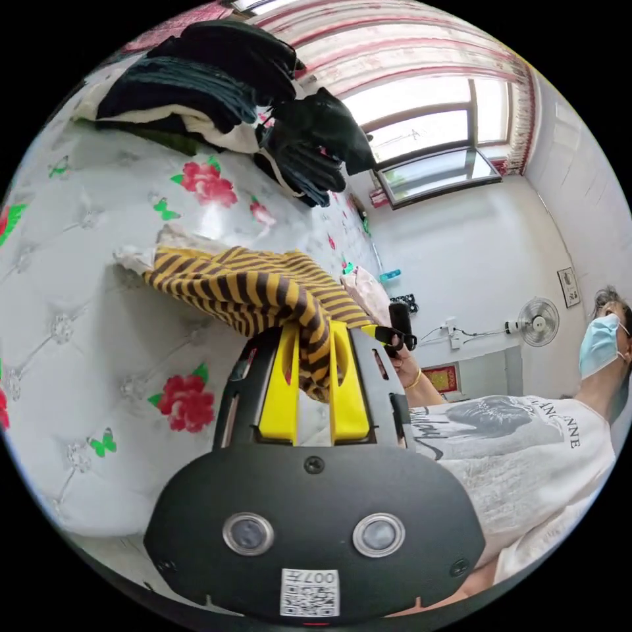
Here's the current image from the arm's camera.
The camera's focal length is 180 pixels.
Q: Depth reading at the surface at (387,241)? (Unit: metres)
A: About 2.20 m.
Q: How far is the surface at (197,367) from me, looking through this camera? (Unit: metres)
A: About 0.23 m.
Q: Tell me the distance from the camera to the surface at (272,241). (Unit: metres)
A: About 0.47 m.
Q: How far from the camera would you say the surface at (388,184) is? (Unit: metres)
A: About 1.99 m.
